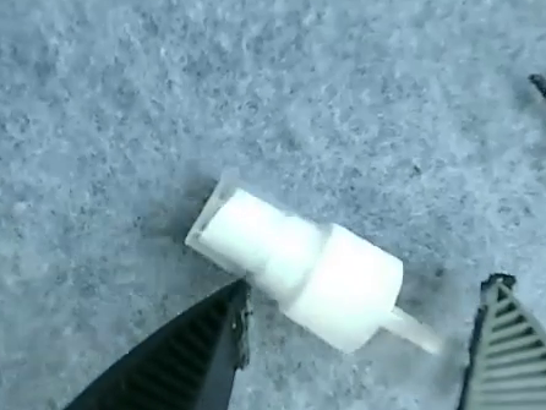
Operator: Check whether pixel (x=517, y=409) lies at a greater depth than pixel (x=189, y=233). True or false?
Robot: false
Operator: Tell me the distance between the camera and the grey carpet at (x=58, y=70). [mm] Answer in a sentence.
Robot: Its depth is about 111 mm.
Operator: The grey carpet at (x=58, y=70) and pixel (x=541, y=61): distance in mm? Answer in a sentence.
Robot: They're about 97 mm apart.
